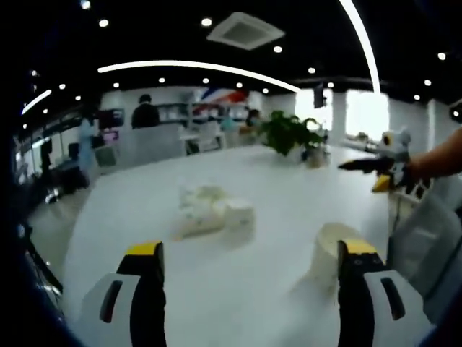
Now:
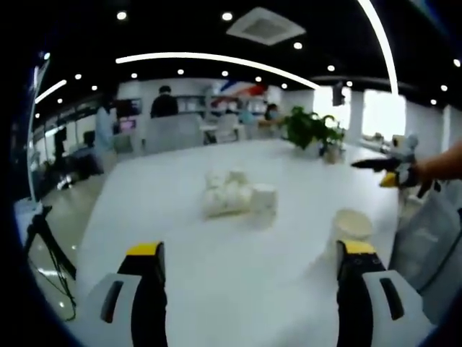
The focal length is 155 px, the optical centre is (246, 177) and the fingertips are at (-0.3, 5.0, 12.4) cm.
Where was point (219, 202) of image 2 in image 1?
[193, 219]
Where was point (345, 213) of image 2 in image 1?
[330, 227]
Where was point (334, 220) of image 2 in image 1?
[318, 235]
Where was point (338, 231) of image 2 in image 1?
[322, 250]
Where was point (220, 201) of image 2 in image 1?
[194, 219]
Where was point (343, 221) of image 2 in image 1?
[327, 238]
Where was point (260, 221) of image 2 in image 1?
[237, 238]
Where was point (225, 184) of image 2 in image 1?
[199, 200]
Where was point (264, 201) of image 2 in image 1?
[239, 218]
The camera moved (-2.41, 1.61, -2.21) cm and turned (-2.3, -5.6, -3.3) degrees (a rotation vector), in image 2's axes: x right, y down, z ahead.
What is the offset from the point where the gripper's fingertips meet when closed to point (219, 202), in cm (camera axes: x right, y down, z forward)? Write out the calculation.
Match in image 1: (193, 219)
Lens distortion: too large to triangulate
Depth ≈ 32.6 cm
Right of the camera = (x − centre x) × depth / focal length = (219 − 246) × 32.6 / 155 = -5.7 cm
Down from the camera = (y − centre y) × depth / focal length = (202 − 177) × 32.6 / 155 = 5.3 cm
From the fingertips = (right, down, depth) − fingertips = (-5.7, 5.3, 32.6) − (-0.3, 5.0, 12.4) = (-5.4, 0.3, 20.2) cm
Between the fingers? no
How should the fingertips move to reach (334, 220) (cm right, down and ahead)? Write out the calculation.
Match in image 1: (318, 235)
Lens distortion: too large to triangulate
Depth ≈ 20.2 cm
Right of the camera ≈ 13.5 cm
Down from the camera ≈ 6.5 cm
From the fingertips = (right, down, depth) − fingertips = (13.5, 6.5, 20.2) − (-0.3, 5.0, 12.4) = (13.8, 1.5, 7.8) cm
Between the fingers? no
